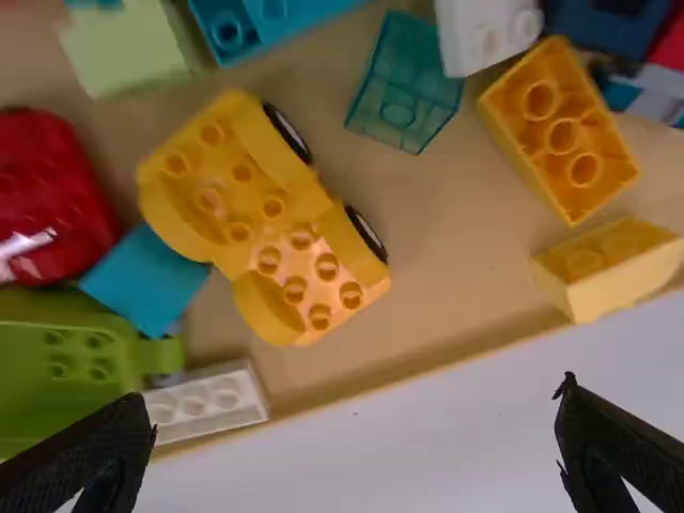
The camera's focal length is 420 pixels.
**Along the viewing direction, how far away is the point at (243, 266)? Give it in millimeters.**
about 162 mm

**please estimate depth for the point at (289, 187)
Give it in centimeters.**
about 15.0 cm

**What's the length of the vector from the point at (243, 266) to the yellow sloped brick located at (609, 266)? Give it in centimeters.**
about 14.5 cm

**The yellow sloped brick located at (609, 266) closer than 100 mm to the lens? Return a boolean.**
false

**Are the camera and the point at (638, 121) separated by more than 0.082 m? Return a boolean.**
true

